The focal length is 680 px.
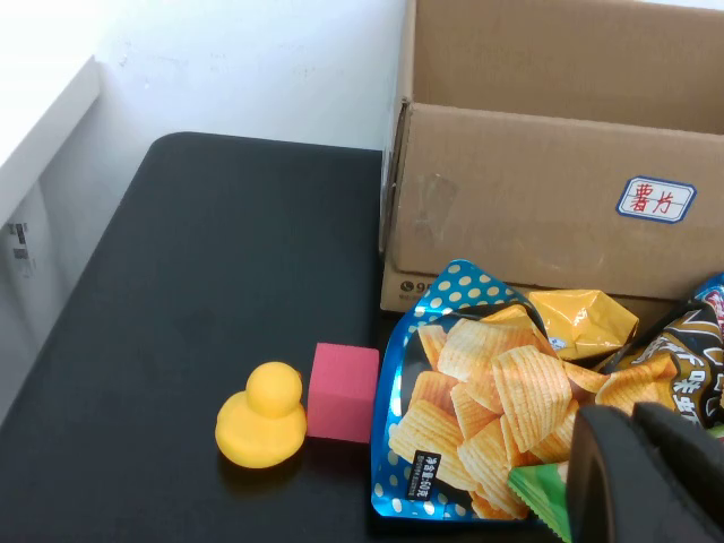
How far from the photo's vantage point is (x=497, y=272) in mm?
385

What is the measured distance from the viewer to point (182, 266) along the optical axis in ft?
1.46

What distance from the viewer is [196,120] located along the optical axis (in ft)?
2.05

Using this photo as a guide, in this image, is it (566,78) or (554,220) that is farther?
(566,78)

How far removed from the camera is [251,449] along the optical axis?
32.1cm

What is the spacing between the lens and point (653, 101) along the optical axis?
0.54 m

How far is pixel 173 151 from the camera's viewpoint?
0.56 m

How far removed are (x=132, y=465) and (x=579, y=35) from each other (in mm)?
431

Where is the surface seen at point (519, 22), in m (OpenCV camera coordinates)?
(0.121, -0.194, 0.515)

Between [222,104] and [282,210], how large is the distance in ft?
0.54

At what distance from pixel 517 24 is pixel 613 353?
0.928 ft

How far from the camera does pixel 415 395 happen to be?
28.1 cm

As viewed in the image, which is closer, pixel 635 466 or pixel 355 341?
pixel 635 466

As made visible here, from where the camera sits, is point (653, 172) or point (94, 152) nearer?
point (653, 172)

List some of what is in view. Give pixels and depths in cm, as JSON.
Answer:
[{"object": "small yellow packet", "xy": [583, 320], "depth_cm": 34.3}, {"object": "blue chip bag", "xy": [464, 419], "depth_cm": 28.0}, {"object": "pink block", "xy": [342, 390], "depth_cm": 32.5}, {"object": "yellow rubber duck", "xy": [263, 416], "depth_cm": 32.5}]

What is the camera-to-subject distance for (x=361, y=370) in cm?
33.5

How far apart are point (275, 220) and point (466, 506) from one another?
0.27 m

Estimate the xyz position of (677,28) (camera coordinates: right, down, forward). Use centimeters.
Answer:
(23.5, -18.6, 50.7)
